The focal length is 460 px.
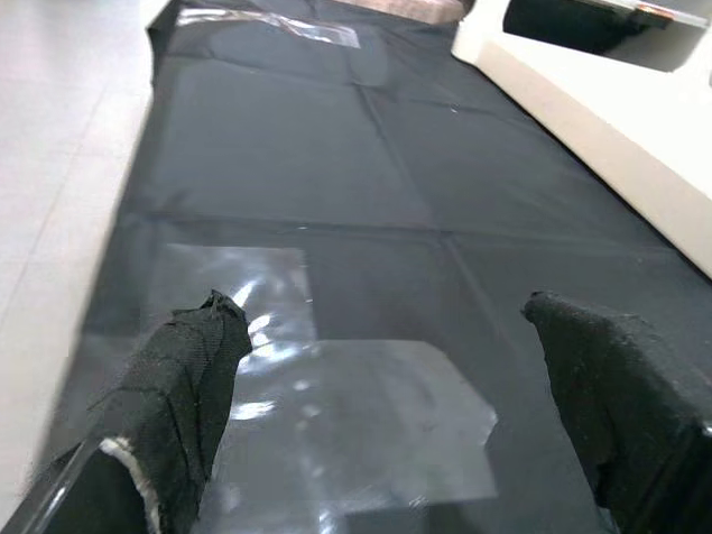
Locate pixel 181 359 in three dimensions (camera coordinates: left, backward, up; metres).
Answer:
(0.027, -0.070, -0.014)

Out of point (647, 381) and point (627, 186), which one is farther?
point (627, 186)

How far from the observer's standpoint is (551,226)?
279mm

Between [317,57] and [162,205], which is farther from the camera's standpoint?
[317,57]

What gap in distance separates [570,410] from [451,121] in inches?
12.60

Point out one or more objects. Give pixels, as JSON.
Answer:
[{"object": "clear plastic sheet", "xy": [244, 289]}]

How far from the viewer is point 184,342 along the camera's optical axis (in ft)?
0.242

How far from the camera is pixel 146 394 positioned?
62 mm

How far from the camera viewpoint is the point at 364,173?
0.274 metres

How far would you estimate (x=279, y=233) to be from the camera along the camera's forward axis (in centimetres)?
21.4

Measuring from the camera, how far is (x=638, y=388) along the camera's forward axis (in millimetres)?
66

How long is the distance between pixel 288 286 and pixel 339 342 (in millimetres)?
34

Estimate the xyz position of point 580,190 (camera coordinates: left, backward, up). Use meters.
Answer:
(-0.166, -0.335, 0.057)

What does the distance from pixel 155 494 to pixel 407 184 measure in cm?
23.6

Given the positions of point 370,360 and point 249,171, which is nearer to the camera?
point 370,360

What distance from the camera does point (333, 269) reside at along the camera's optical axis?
204mm

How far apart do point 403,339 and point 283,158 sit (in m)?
0.137

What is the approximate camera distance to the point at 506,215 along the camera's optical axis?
0.275 meters
